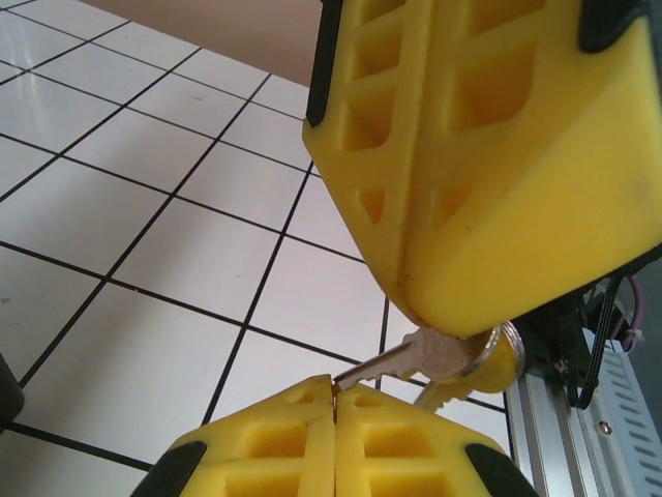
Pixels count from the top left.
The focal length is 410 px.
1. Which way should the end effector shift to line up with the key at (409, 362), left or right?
Right, judging by the image.
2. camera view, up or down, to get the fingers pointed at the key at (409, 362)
Shift up.
